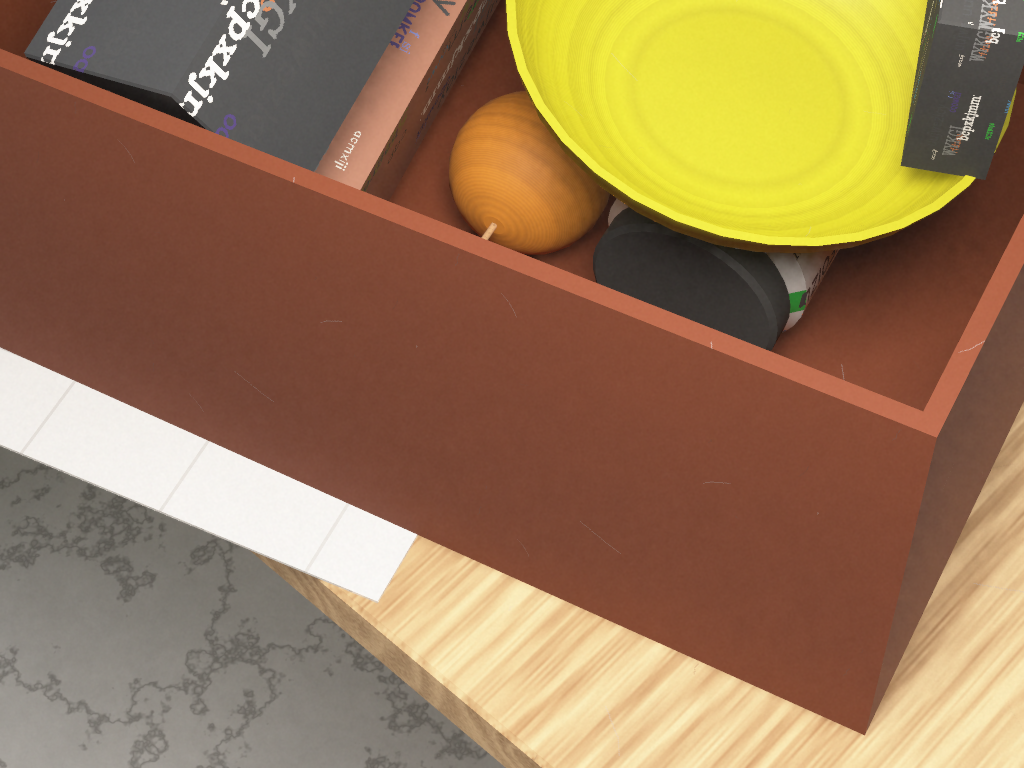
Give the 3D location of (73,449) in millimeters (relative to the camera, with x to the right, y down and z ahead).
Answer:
(-158, 24, 726)

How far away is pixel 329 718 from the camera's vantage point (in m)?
1.38

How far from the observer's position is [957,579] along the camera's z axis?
0.68 meters

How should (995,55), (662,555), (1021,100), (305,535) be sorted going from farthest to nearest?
(1021,100)
(305,535)
(662,555)
(995,55)

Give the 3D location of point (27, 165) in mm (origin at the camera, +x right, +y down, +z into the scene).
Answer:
(-154, -69, 639)

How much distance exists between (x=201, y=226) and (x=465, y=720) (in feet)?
0.62

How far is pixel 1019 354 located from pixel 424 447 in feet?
0.63

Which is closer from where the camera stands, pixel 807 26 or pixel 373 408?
pixel 373 408

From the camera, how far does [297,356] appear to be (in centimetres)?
64.6

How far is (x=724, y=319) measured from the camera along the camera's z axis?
698mm

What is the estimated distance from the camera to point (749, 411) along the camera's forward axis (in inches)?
21.43

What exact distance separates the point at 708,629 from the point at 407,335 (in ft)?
0.46

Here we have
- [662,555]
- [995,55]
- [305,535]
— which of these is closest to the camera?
[995,55]

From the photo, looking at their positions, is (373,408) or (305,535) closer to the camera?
(373,408)

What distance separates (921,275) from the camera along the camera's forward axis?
75.6 cm

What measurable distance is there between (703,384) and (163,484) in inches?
9.73

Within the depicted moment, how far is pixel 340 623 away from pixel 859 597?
0.20m

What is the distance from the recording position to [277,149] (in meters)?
0.62

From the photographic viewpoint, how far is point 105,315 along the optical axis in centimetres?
69.1

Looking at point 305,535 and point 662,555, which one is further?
point 305,535

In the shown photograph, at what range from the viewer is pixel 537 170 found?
721 millimetres

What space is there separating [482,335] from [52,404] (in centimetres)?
22.4

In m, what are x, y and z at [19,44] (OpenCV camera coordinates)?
(-0.189, -0.131, 0.775)
